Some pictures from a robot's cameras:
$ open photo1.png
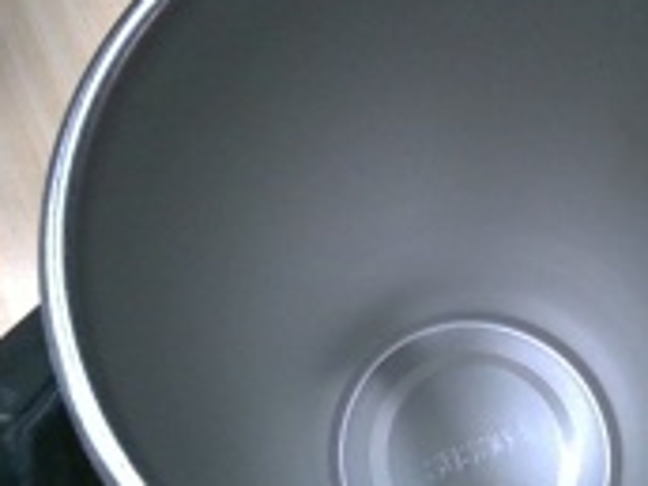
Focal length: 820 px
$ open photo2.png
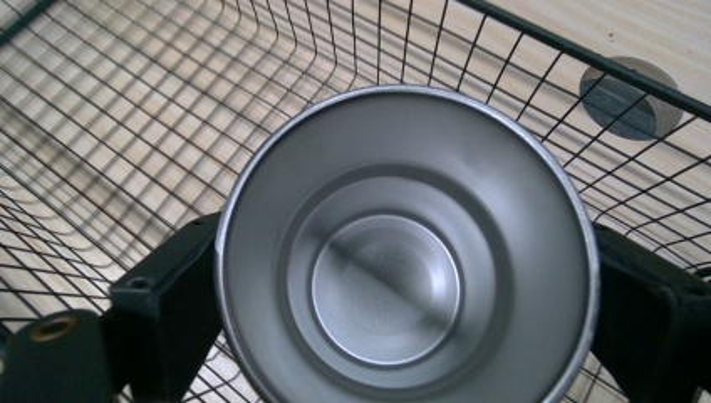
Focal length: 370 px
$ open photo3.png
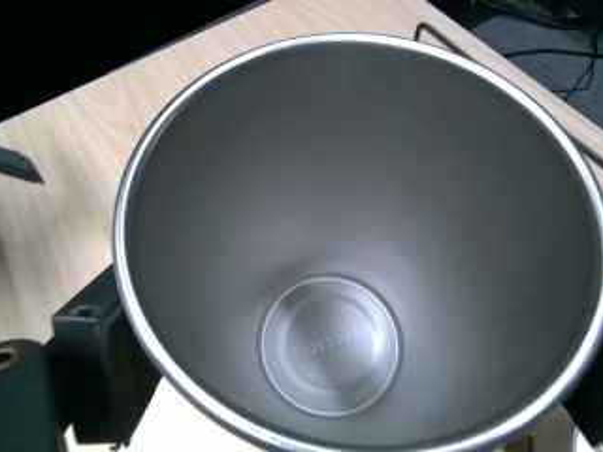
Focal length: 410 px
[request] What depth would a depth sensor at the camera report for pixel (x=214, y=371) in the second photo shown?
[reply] The camera is 0.148 metres from pixel (x=214, y=371) in the second photo shown.
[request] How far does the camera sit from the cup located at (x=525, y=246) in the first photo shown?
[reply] 0.122 metres or so.
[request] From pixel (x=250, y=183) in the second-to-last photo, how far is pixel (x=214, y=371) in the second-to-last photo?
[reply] It comes to 0.118 metres.
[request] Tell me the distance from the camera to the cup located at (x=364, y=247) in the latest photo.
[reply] 0.126 metres or so.
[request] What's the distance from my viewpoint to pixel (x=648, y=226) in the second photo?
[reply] Around 0.160 metres.
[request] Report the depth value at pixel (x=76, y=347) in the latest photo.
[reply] Its depth is about 0.065 metres.
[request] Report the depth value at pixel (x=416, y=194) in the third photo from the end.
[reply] 0.111 metres from the camera.
